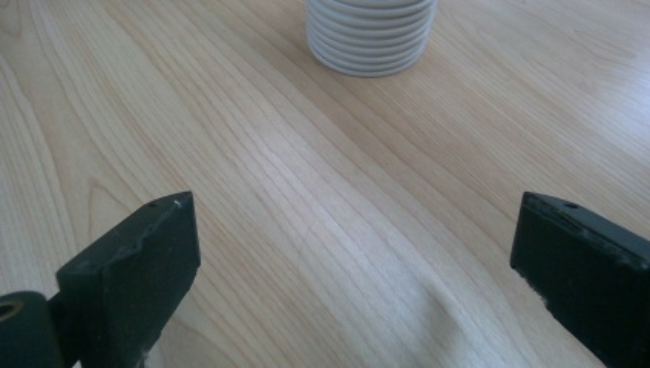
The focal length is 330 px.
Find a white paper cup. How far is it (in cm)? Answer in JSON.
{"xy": [367, 34], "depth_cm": 16.6}
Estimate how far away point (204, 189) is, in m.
0.152
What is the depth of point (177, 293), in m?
0.079
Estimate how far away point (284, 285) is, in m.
0.130
